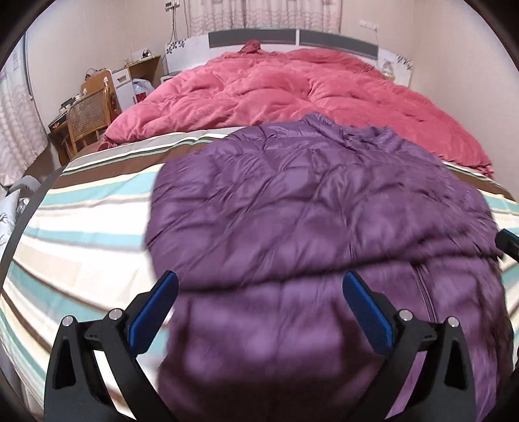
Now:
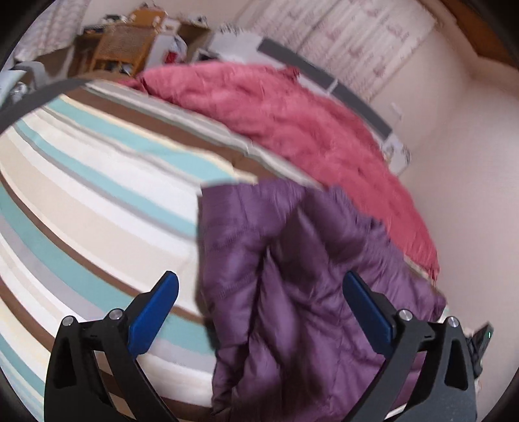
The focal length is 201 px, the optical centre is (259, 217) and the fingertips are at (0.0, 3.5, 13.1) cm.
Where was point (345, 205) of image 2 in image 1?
[321, 124]
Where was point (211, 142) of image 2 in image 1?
[160, 152]
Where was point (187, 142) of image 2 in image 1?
[138, 166]
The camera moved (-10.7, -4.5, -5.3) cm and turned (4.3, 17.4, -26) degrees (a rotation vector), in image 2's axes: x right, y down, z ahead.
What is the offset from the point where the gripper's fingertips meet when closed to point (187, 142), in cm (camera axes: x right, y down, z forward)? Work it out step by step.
Same point in image 1: (138, 166)
Lens distortion: too large to triangulate
Depth ≈ 26.9 cm
Right of the camera ≈ -10.7 cm
Down from the camera ≈ -11.2 cm
Offset = (right, down, depth) − fingertips = (-10.7, -11.2, 26.9) − (0.0, 3.5, 13.1) = (-10.7, -14.7, 13.8) cm
Between the fingers? no
